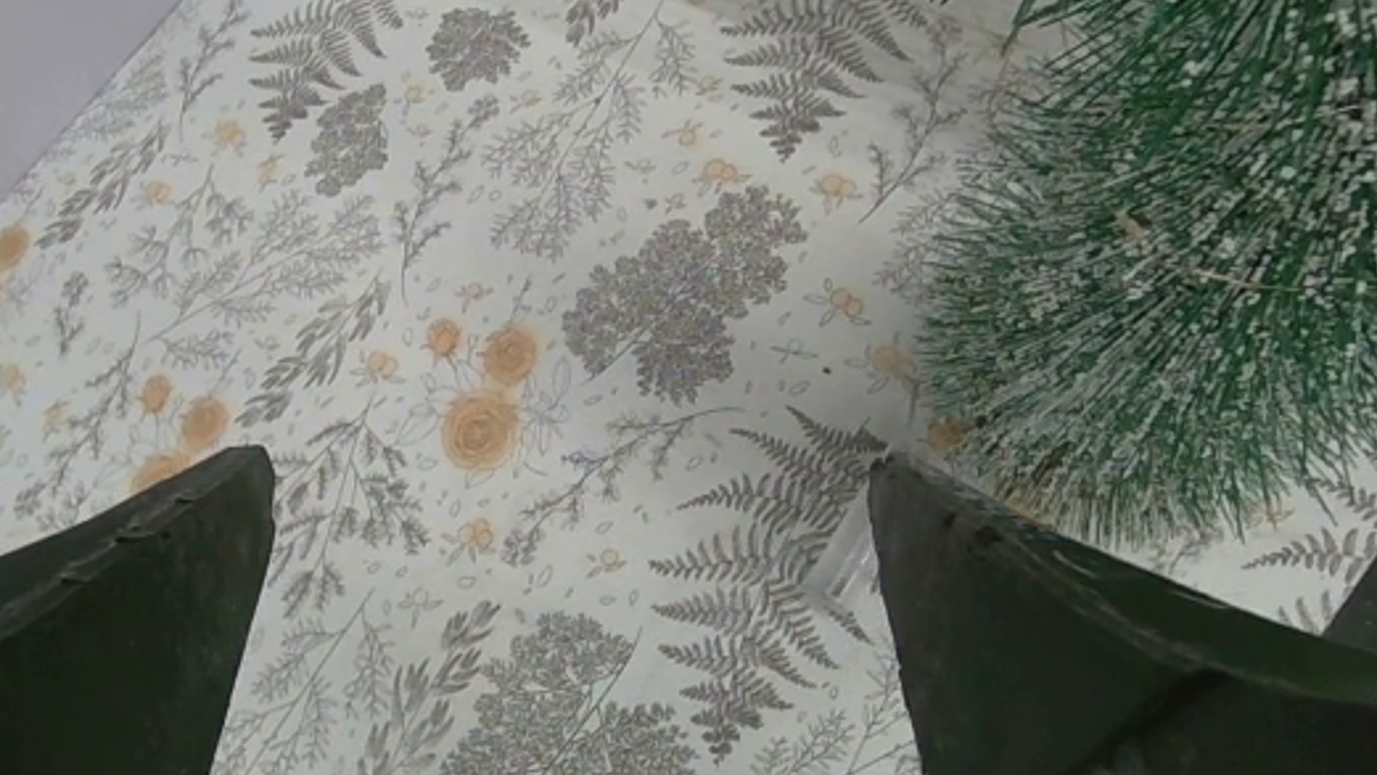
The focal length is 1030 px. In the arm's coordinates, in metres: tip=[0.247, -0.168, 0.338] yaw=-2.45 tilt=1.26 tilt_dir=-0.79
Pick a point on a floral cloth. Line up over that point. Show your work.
Floral cloth: pixel (511, 199)
Spot straight below the gripper: (773, 661)
Error right in the picture ≈ -0.125 m
Error up in the picture ≈ 0.239 m
Picture right, in the arm's axes = (cos(yaw), sin(yaw)) = (cos(-2.45), sin(-2.45)) = (-0.770, -0.638)
Picture up, in the arm's axes = (-sin(yaw), cos(yaw)) = (0.638, -0.770)
Move = error right × picture right + error up × picture up = -0.125 × (-0.770, -0.638) + 0.239 × (0.638, -0.770) = (0.249, -0.104) m
Target = tip + move = (0.247, -0.168) + (0.249, -0.104) = (0.496, -0.272) m
Length of the move = √(0.249² + (-0.104)²) = 0.270 m
Lined up already (within 0.02 m)? 0.270 ≥ 0.02, so no
